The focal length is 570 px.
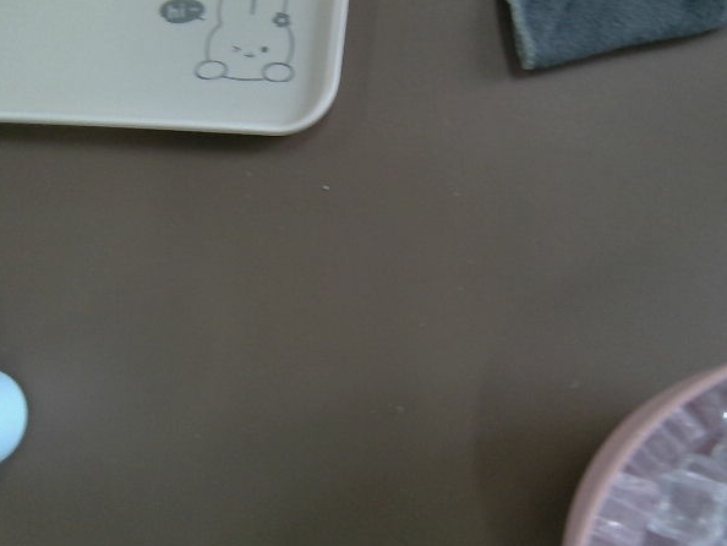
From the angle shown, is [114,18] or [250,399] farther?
[114,18]

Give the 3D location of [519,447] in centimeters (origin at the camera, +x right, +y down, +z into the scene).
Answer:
(8.3, 9.3, 30.4)

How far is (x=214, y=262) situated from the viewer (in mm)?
329

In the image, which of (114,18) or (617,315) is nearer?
(617,315)

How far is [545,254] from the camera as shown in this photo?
1.029ft

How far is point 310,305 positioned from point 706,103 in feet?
0.817

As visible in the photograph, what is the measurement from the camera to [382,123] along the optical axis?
0.329 metres

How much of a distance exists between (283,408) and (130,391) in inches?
3.54

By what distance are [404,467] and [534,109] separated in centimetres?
21.3

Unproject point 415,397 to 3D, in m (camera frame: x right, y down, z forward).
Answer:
(0.028, 0.068, 0.312)

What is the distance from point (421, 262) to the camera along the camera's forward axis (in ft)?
1.046

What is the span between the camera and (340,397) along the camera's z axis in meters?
0.315

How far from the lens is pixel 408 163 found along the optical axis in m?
0.325

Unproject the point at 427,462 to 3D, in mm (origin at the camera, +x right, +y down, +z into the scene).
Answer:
(35, 102, 308)

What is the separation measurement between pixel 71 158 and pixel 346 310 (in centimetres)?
19.4

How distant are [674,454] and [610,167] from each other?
0.514ft

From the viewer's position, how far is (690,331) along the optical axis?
0.303m

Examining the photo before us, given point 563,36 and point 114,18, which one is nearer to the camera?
point 563,36

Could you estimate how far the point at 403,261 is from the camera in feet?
1.049

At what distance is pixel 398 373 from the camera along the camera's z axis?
1.029 ft

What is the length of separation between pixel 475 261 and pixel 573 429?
103 mm
